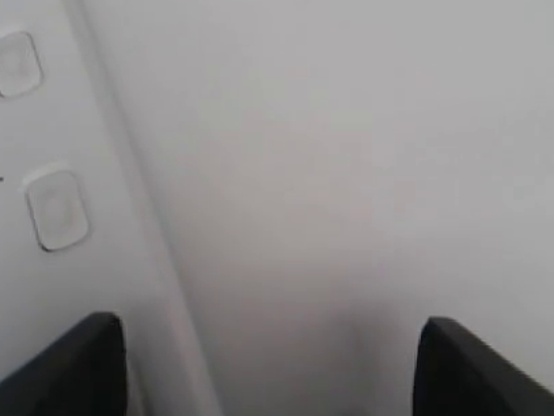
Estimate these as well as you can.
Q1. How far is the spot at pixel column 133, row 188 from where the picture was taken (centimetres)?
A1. 14.9 cm

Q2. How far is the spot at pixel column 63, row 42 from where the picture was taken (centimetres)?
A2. 16.1 cm

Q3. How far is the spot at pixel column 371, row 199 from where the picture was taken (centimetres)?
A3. 16.4 cm

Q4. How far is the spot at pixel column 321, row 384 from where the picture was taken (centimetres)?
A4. 14.9 cm

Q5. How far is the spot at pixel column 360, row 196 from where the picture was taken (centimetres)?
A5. 16.4 cm

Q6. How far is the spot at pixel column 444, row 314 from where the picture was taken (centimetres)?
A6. 15.1 cm

